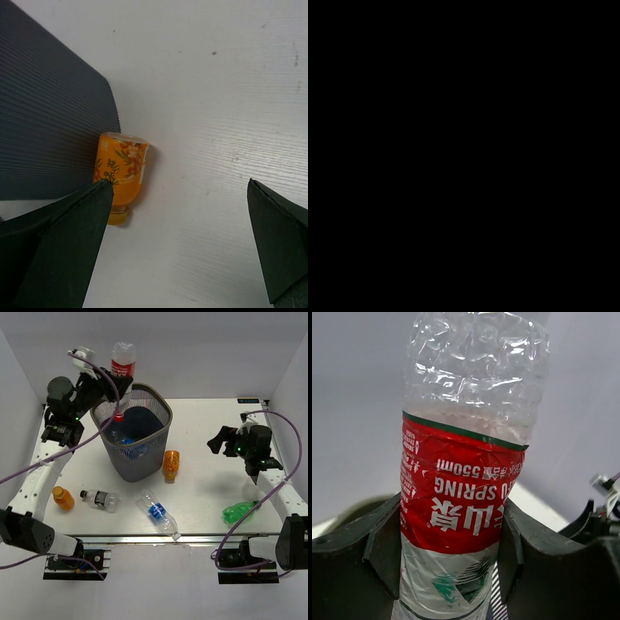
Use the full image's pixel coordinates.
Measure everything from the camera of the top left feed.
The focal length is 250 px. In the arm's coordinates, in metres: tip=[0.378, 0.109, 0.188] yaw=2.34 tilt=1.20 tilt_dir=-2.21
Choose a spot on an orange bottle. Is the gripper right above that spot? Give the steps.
Orange bottle: pixel (119, 169)
Where the gripper would land: (240, 207)
Gap right in the picture: about -0.132 m
Gap up in the picture: about 0.045 m
Picture right, in the arm's axes = (cos(yaw), sin(yaw)) = (cos(2.34), sin(2.34)) = (-0.696, 0.718)
Picture up, in the arm's axes = (-sin(yaw), cos(yaw)) = (-0.718, -0.696)
Move = gap right * picture right + gap up * picture up = -0.132 * (-0.696, 0.718) + 0.045 * (-0.718, -0.696) = (0.060, -0.126) m
New position = tip + move = (0.378, 0.109) + (0.060, -0.126) = (0.438, -0.017) m
Distance to move = sqrt(0.060^2 + (-0.126)^2) = 0.140 m
Lined up (within 0.02 m)? 0.140 >= 0.02, so no
